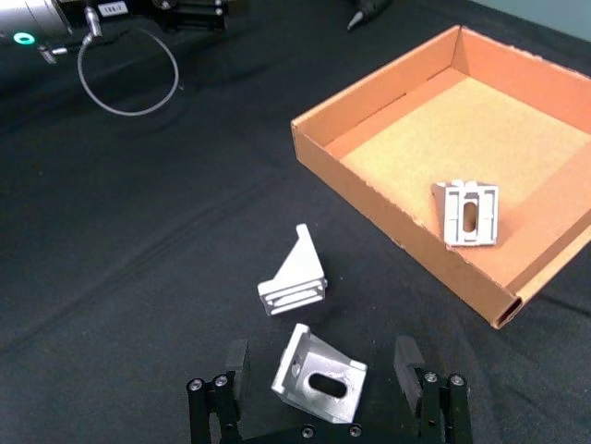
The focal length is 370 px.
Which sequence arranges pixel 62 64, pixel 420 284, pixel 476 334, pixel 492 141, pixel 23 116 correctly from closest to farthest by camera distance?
pixel 476 334
pixel 420 284
pixel 492 141
pixel 23 116
pixel 62 64

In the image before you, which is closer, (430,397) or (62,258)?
(430,397)

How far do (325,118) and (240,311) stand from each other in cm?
17.0

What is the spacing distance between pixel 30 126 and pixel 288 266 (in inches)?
14.16

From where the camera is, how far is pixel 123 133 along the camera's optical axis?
369 mm

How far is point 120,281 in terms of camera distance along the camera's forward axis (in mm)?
268

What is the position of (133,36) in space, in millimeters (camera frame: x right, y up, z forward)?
(-218, 251, 486)

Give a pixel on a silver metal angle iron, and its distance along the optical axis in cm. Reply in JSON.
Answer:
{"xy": [319, 381], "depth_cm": 20.8}

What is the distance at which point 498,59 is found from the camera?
0.330 m

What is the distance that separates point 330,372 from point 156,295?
133mm

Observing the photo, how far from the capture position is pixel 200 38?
466 mm

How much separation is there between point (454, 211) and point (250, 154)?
0.590ft

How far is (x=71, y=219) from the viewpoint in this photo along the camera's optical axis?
309mm

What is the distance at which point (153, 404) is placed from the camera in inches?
8.52

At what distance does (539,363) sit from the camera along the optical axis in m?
0.206

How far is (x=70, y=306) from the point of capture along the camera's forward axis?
26.1cm

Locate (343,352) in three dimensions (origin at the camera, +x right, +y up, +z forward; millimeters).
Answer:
(29, -79, 222)

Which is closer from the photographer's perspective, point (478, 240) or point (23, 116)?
point (478, 240)
